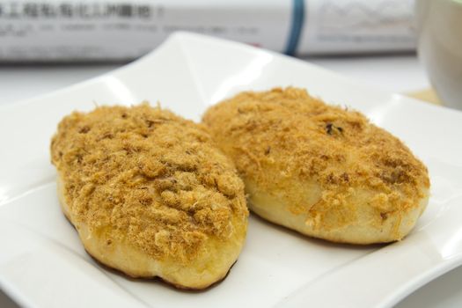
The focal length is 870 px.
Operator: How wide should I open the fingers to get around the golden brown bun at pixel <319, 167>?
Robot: 2.5 inches.
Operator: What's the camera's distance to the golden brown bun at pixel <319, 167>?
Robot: 16.4 inches.
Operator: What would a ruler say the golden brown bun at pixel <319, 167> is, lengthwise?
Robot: 4.5 inches.
